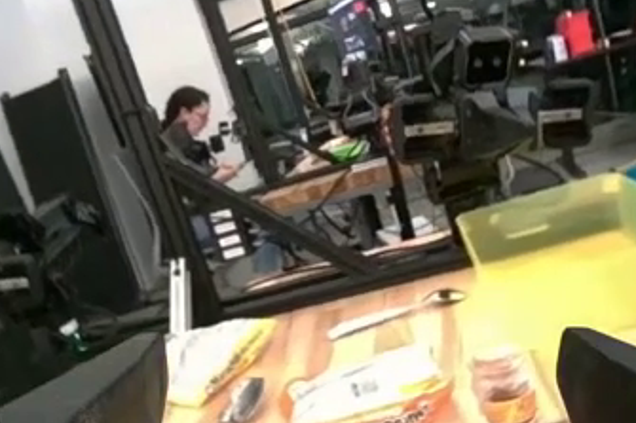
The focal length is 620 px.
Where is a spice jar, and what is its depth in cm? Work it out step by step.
Pixel: (502, 384)
Endpoints: (477, 394), (530, 381)
Apparent size = √((530 − 477)² + (394 − 381)²) = 55 px
Physical size ≈ 3.6 cm
Distance = focal length × physical size ÷ apparent size = 620 × 3.6 ÷ 55 = 40.6 cm
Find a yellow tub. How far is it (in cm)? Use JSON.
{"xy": [574, 247], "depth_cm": 69.6}
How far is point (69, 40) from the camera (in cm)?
368.5
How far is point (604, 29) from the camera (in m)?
3.793
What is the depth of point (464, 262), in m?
0.753
